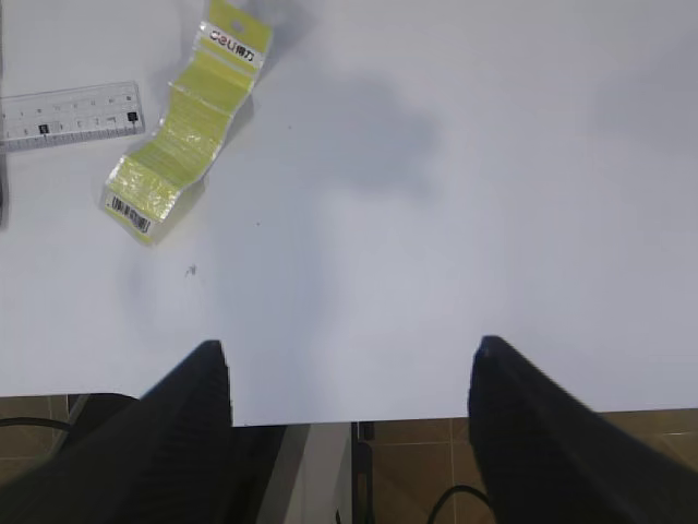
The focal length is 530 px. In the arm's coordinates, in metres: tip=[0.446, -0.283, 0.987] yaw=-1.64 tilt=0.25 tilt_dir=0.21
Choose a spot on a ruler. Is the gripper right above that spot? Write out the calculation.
Ruler: at (49, 119)
Spot straight below the gripper: (363, 221)
Error right in the image ≈ -0.182 m
Error up in the image ≈ 0.059 m
Image right, in the arm's axes = (cos(yaw), sin(yaw)) = (cos(-1.64), sin(-1.64)) = (-0.069, -0.998)
Image up, in the arm's axes = (-sin(yaw), cos(yaw)) = (0.998, -0.069)
Move = error right * image right + error up * image up = -0.182 * (-0.069, -0.998) + 0.059 * (0.998, -0.069) = (0.071, 0.178) m
New position = tip + move = (0.446, -0.283) + (0.071, 0.178) = (0.517, -0.105) m
Length of the move = sqrt(0.071^2 + 0.178^2) = 0.192 m
Lined up (within 0.02 m)? 0.192 >= 0.02, so no
